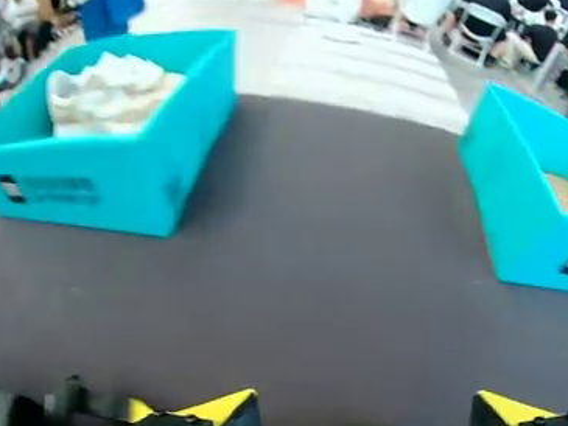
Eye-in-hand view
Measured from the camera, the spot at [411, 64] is 285.9 cm away.
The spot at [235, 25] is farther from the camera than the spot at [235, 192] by 286.7 cm.
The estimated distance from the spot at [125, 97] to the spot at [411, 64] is 309.1 cm.
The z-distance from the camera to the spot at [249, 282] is 34.0 cm.
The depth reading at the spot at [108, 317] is 30.9 cm.
